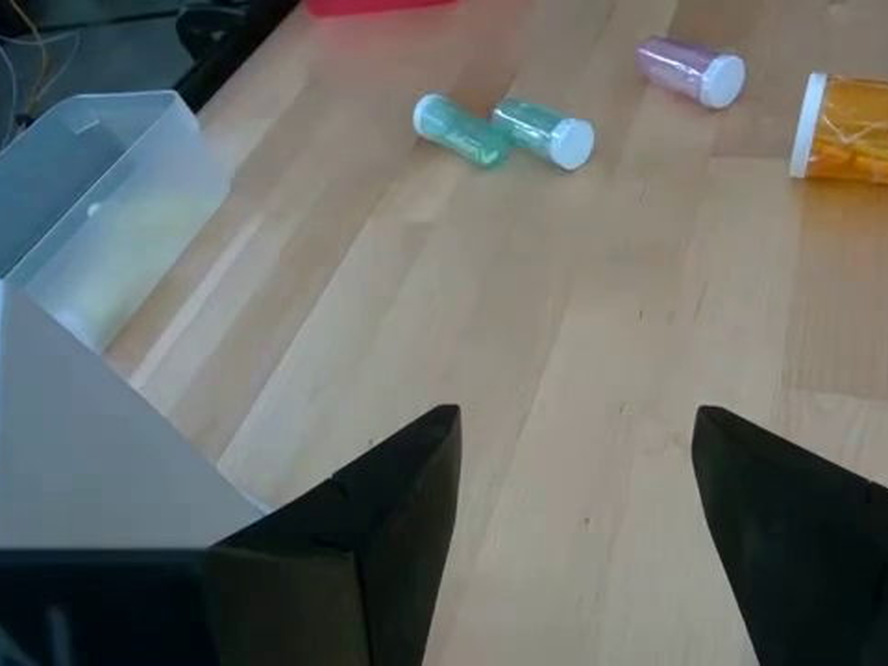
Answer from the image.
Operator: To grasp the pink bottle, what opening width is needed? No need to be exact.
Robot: 26 mm
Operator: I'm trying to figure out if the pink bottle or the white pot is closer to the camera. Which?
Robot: The white pot
